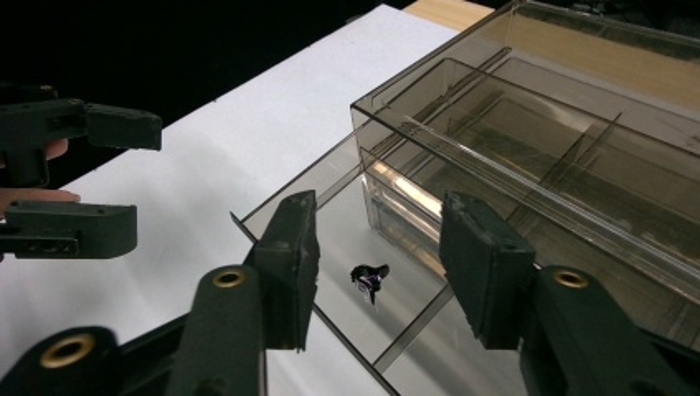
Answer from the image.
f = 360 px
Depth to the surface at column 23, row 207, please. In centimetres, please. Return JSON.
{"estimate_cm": 13.0}
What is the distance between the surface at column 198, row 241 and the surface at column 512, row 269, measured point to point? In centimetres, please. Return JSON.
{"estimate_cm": 23.6}
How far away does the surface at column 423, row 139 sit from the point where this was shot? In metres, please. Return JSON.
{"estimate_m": 0.146}
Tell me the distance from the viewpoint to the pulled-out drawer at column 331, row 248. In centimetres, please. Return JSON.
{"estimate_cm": 24.0}
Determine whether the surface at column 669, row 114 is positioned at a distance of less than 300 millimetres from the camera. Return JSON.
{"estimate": true}
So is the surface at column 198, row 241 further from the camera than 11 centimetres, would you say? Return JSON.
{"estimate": true}
